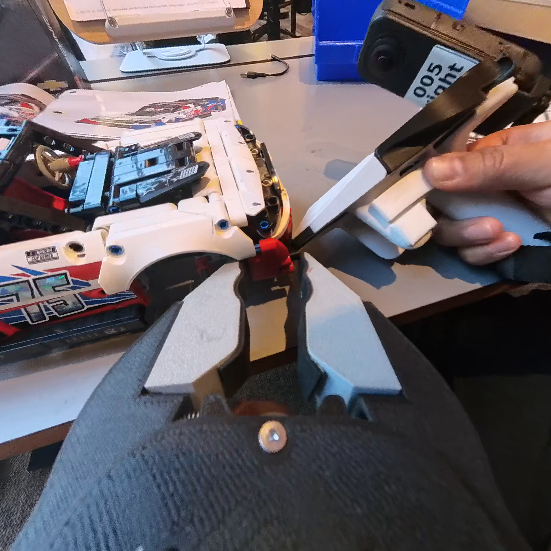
(1) The spot at pixel x=379, y=365 vs the spot at pixel x=114, y=333, which is nearer the lens?
Solution: spot at pixel x=379, y=365
(2) Estimate depth: the spot at pixel x=530, y=332. [inches] Digits only.
Solution: 9.2
(3) From where this photo was taken, how far away is the spot at pixel x=344, y=55 (inches)? Digits only.
Solution: 14.4
(4) Which lies at a shorter distance from the camera: the spot at pixel x=294, y=160 or the spot at pixel x=467, y=205?
Solution: spot at pixel x=467, y=205
(5) Tell me the distance from the viewpoint to the spot at pixel x=478, y=220. [inches] Digits only.
Solution: 5.7
(6) Please compute the straight-line distance between the spot at pixel x=478, y=220 and the spot at pixel x=344, y=55. [inches] Digits only.
Solution: 15.1
